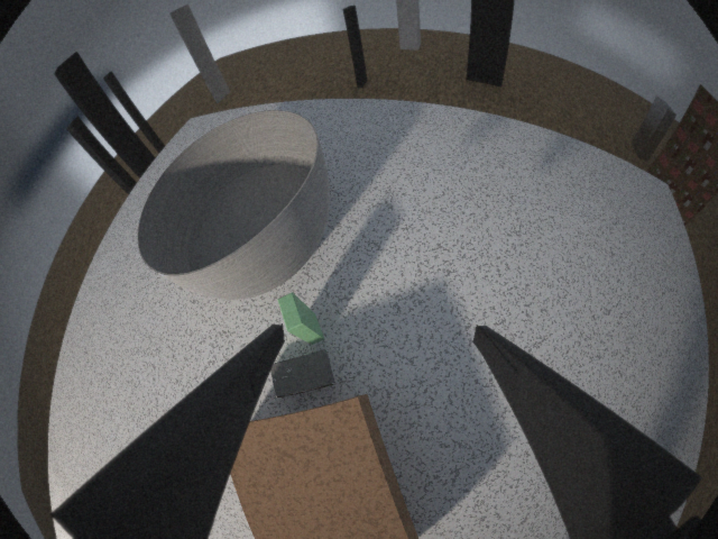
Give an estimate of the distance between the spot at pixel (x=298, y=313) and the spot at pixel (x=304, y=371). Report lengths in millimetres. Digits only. 60
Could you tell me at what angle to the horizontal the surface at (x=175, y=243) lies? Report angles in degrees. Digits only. 79
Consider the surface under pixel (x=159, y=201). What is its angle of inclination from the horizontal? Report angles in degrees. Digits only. 89
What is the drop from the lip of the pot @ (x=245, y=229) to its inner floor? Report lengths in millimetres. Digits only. 83
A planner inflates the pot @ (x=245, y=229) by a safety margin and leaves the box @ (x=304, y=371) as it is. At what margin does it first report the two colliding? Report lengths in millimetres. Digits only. 68
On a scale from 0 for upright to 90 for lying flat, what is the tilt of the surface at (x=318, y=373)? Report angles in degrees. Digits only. 90
